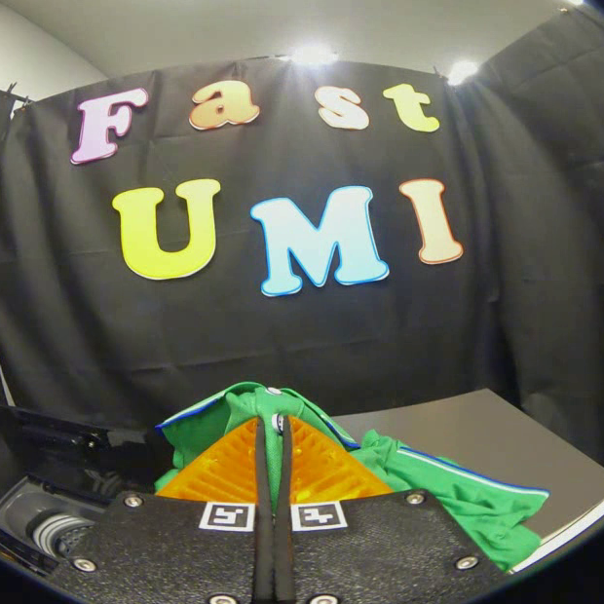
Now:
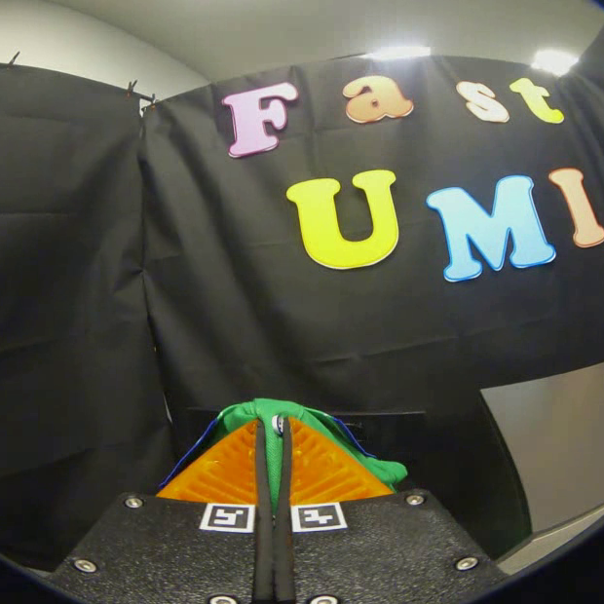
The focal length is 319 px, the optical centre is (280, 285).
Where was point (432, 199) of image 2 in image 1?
[256, 210]
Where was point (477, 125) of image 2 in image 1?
[326, 132]
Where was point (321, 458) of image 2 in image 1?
on the gripper
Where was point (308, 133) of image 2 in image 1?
[146, 141]
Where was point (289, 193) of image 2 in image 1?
[115, 201]
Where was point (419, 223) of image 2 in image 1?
[240, 235]
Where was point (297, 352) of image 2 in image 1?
[112, 360]
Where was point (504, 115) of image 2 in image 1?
[362, 122]
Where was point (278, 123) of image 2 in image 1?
[120, 129]
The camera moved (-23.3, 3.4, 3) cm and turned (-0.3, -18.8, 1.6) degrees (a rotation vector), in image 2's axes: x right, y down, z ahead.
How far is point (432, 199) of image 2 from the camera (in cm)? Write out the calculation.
Match in image 1: (256, 210)
Lens distortion: too large to triangulate
Depth by eye ≈ 82.1 cm
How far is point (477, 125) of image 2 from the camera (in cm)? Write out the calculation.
Match in image 1: (326, 132)
Lens distortion: too large to triangulate
Depth by eye ≈ 76.1 cm
